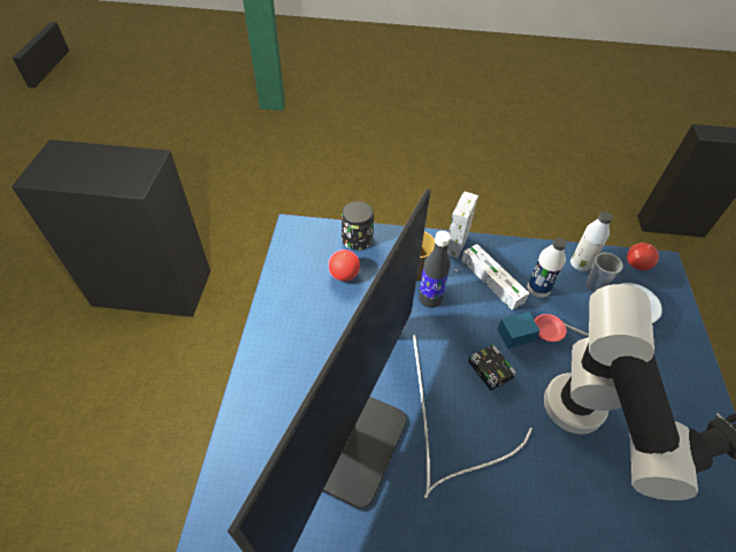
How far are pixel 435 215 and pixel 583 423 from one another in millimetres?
1693

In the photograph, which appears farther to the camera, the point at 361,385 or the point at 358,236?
the point at 358,236

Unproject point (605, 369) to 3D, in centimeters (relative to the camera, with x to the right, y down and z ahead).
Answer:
(43.5, 17.2, 95.3)

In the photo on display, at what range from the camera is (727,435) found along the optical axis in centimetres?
94.2

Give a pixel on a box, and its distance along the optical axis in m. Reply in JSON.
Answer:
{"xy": [495, 277], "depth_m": 1.319}

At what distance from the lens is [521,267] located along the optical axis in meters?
1.40

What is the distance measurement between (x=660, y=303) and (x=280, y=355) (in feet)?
3.18

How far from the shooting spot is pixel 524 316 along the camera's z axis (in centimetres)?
123.8

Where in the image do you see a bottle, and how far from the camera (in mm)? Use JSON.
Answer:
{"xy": [591, 243], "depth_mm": 1314}

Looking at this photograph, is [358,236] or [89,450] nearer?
[358,236]

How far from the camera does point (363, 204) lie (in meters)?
1.38

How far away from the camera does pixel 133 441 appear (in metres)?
1.89

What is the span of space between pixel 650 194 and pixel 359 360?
2.30 m

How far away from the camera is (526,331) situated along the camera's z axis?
1.21 m

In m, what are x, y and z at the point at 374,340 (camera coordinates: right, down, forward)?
(0.011, 0.111, 0.891)

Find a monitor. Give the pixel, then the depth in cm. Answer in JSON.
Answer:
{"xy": [338, 413], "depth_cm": 82.6}

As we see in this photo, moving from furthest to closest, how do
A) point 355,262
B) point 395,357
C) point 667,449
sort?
point 355,262, point 395,357, point 667,449

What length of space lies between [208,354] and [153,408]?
11.31 inches

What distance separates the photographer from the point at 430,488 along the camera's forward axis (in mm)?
1027

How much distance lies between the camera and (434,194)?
2757 millimetres
